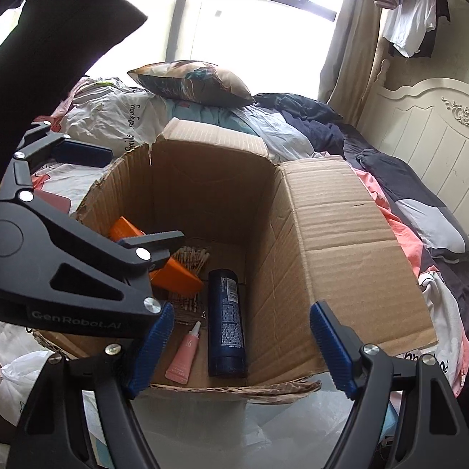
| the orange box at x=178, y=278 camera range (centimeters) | 22.5 |
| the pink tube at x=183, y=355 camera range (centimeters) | 21.2 |
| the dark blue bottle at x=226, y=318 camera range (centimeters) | 23.5 |
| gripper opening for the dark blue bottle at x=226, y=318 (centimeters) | 3.9 |
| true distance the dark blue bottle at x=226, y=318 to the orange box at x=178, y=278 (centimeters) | 6.8 |
